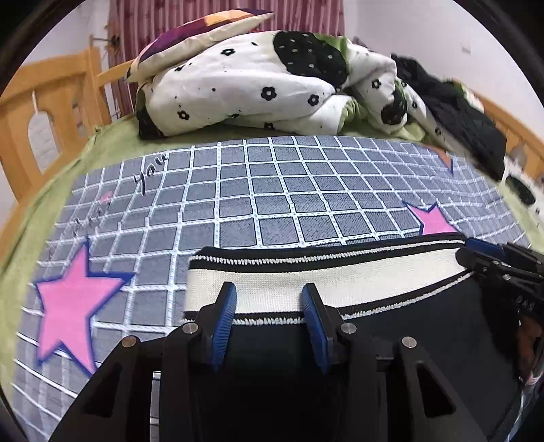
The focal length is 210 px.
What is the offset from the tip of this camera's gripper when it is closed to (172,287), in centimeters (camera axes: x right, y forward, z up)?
(-8.4, 3.5, -1.0)

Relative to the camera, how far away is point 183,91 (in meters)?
0.291

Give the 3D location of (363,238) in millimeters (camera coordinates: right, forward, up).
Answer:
(102, 207, -3)

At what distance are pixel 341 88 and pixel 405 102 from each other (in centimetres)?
20.2

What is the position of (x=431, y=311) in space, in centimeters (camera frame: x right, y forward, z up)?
(11.6, 10.8, -5.4)

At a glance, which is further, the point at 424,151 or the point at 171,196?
the point at 424,151

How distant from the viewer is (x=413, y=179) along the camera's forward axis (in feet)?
0.960

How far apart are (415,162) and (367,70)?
0.232m

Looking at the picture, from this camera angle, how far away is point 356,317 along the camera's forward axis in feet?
0.366

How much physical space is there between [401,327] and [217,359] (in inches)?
4.38

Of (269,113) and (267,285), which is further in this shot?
(269,113)

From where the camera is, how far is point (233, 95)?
0.978 feet

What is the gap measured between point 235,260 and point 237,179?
0.171 m

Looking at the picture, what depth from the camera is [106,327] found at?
13.2 cm

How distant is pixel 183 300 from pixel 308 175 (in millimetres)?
224

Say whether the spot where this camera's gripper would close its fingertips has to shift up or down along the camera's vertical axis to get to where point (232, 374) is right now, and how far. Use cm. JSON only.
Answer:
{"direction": "down", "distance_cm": 3.5}

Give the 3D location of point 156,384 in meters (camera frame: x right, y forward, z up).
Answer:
(-0.080, 0.105, -0.105)

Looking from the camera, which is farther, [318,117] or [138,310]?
[318,117]

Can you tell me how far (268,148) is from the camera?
312 mm

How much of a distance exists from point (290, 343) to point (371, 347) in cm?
5.0

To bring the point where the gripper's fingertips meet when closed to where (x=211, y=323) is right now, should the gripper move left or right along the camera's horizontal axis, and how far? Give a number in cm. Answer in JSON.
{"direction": "left", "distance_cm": 2.3}

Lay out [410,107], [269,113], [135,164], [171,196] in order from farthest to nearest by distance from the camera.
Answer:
[410,107] → [269,113] → [135,164] → [171,196]

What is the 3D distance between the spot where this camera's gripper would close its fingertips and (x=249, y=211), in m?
0.118

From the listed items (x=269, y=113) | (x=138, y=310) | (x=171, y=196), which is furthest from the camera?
(x=269, y=113)

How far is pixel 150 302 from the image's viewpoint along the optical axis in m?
0.154

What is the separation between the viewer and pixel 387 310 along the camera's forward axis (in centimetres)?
11.2

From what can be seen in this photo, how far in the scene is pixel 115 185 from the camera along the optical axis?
26.3cm
